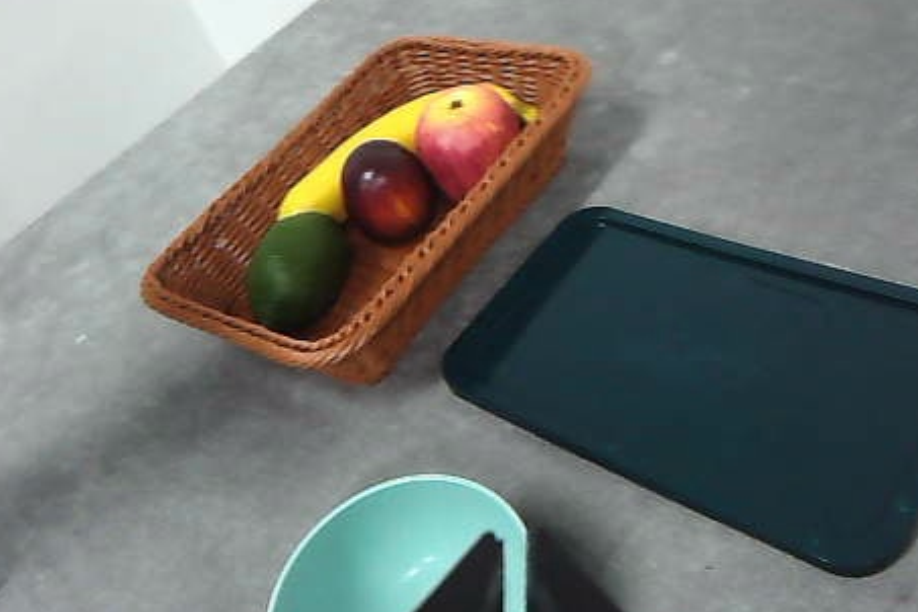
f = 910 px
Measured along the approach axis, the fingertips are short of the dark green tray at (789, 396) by 316 millimeters.
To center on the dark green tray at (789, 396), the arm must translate right.
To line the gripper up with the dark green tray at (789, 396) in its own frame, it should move 140 millimeters right and 121 millimeters down.
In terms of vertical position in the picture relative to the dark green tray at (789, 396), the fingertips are further down.
